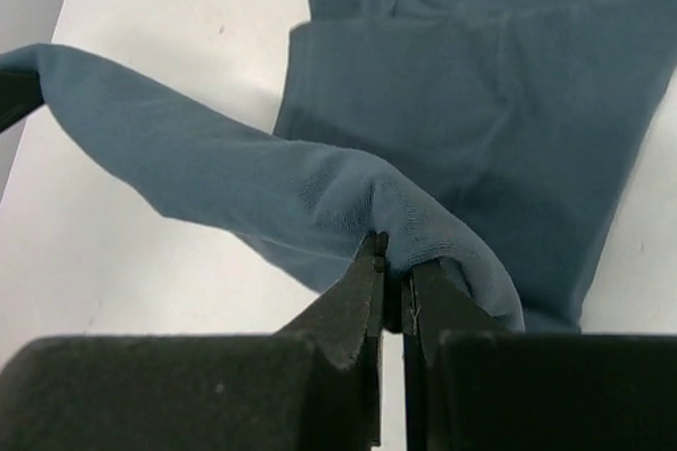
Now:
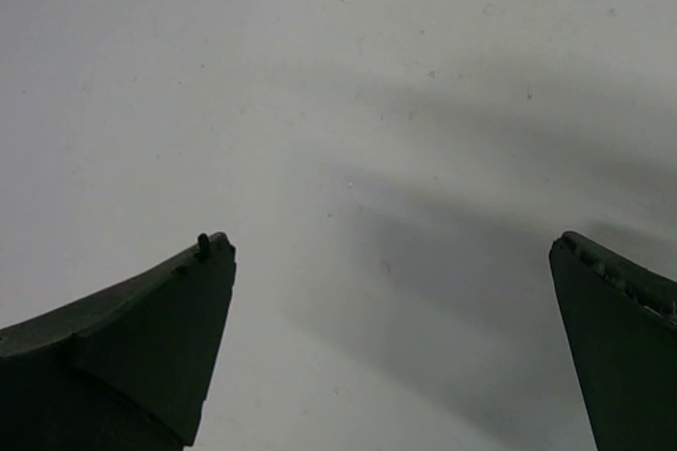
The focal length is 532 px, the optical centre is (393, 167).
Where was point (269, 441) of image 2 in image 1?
out of view
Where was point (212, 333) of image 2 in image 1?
on the gripper
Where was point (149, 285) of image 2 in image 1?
on the gripper
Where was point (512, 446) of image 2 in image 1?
out of view
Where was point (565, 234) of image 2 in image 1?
on the gripper
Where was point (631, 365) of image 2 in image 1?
on the gripper
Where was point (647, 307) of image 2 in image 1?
on the gripper
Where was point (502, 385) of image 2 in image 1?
out of view
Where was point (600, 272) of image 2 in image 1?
on the gripper
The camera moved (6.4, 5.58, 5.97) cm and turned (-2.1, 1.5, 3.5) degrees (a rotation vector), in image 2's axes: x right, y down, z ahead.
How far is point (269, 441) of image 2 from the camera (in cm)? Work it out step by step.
In image 1: out of view, so can't triangulate
Depth ~ 25.9 cm
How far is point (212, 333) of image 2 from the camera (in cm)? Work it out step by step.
In image 1: it moves with the camera, so can't triangulate
Depth ~ 13.2 cm
